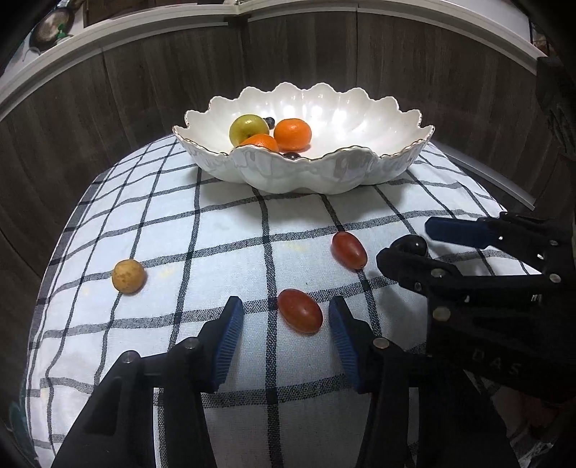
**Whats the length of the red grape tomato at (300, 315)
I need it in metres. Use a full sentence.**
Judging from the image, the red grape tomato at (300, 315) is about 0.030 m long.

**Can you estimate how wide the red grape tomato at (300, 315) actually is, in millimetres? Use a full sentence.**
Measured across, the red grape tomato at (300, 315) comes to 20 mm.

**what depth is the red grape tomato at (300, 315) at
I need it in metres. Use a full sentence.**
From where the picture was taken, the red grape tomato at (300, 315) is about 0.112 m away.

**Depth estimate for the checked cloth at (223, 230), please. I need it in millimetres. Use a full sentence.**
The z-distance from the camera to the checked cloth at (223, 230) is 179 mm.

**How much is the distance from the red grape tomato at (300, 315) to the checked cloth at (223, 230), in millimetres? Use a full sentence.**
The segment joining the red grape tomato at (300, 315) and the checked cloth at (223, 230) has a length of 101 mm.

